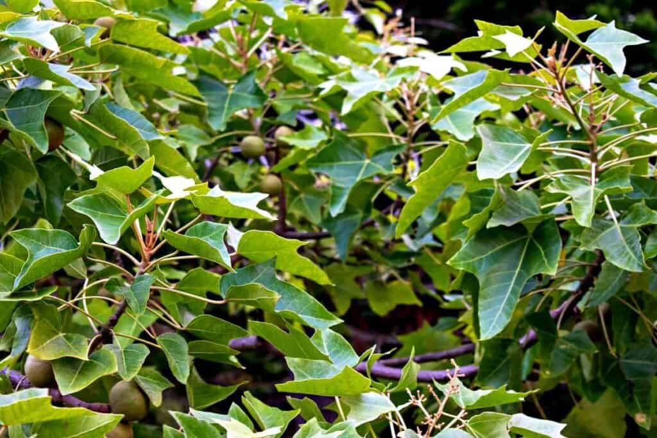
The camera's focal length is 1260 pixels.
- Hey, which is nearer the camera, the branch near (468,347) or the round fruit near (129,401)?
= round fruit
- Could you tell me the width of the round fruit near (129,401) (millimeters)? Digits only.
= 53
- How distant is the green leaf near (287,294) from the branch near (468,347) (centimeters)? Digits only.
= 67.9
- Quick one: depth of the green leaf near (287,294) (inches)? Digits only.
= 58.2
